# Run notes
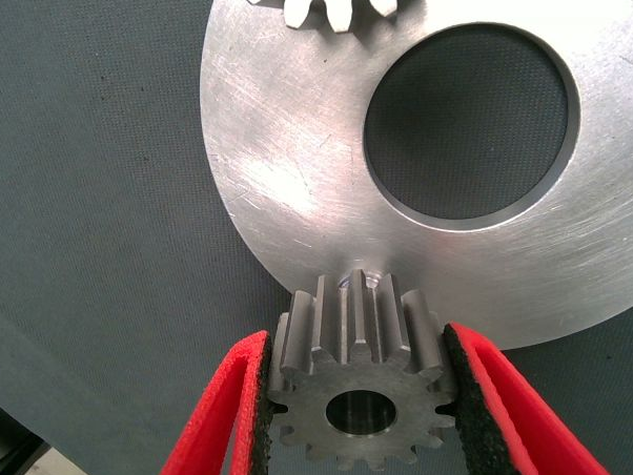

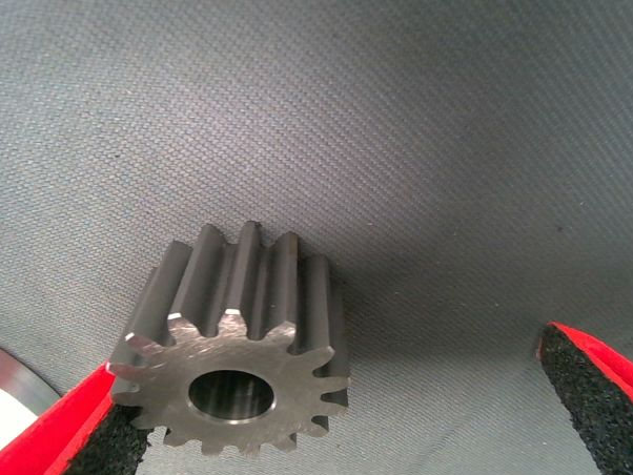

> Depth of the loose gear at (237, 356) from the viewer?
6.4 centimeters
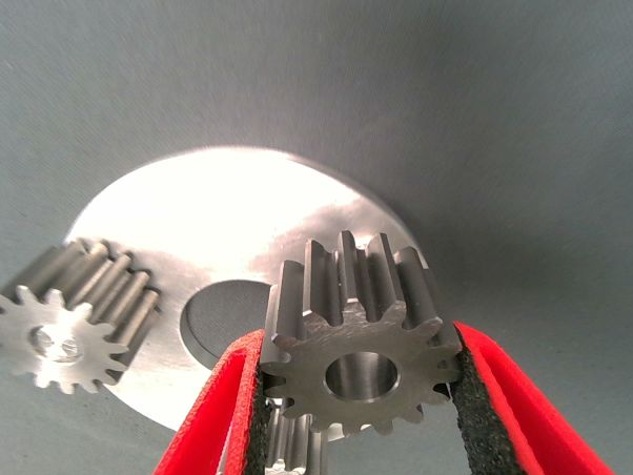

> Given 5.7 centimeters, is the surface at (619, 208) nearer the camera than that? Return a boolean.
false
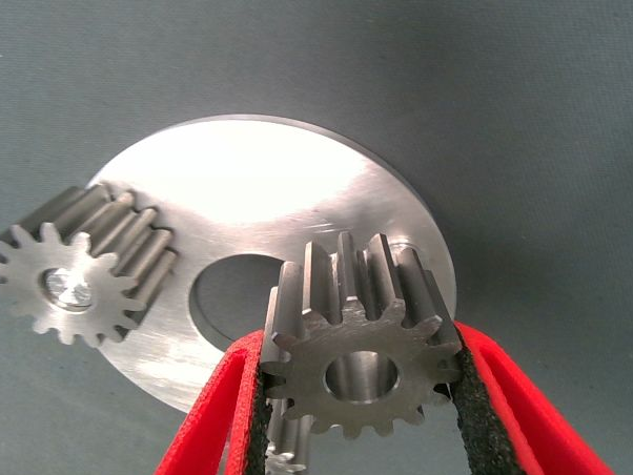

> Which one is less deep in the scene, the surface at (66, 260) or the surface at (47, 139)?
the surface at (66, 260)
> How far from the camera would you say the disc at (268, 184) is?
12.2 centimeters
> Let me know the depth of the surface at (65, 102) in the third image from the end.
6.7 centimeters
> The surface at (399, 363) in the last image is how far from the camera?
8.1 centimeters
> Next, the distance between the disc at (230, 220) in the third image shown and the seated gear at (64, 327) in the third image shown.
5.5 centimeters
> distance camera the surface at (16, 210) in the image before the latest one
13.7 centimeters
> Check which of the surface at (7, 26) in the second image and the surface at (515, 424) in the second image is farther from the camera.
the surface at (515, 424) in the second image
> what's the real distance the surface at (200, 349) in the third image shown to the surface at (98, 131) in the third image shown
8.8 centimeters
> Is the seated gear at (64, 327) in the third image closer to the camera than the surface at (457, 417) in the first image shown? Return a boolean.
false
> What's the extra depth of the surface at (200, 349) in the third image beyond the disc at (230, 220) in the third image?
3.5 centimeters
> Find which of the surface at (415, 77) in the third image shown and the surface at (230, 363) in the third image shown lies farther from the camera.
the surface at (415, 77) in the third image shown
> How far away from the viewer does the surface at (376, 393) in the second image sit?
11.1 centimeters
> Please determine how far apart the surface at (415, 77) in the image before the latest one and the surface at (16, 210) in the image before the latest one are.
13.6 centimeters
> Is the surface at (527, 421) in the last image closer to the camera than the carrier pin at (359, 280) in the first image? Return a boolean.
true
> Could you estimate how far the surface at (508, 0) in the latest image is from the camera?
10.2 centimeters
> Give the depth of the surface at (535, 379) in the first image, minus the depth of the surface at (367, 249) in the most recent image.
3.9 centimeters
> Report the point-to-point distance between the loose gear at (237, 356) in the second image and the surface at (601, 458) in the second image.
7.0 centimeters
